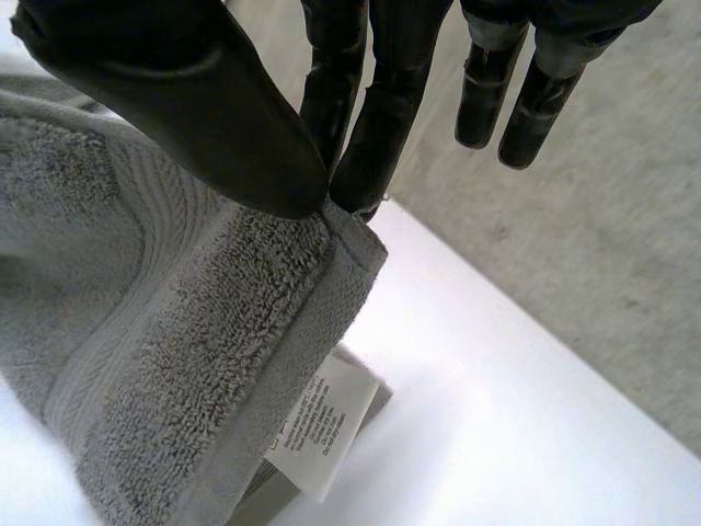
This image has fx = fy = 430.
> What depth does the camera see point (504, 175) at?
a: 139 mm
b: 659 mm
c: 1436 mm
d: 302 mm
b
> Work out whether point (410, 286) or point (386, 478) is the more distant one.
a: point (386, 478)
b: point (410, 286)
b
> So how far away from us is point (613, 194) in this picture?
a: 575 mm
b: 1225 mm
c: 5554 mm
d: 2608 mm
a
> For this image, determine the depth of point (569, 284).
a: 625 mm
b: 1292 mm
a
> Give me the depth of point (554, 396).
a: 300 mm
b: 541 mm
c: 167 mm
b
> Please tell me the depth of point (434, 225) as seen from the camera.
a: 523 mm
b: 740 mm
b
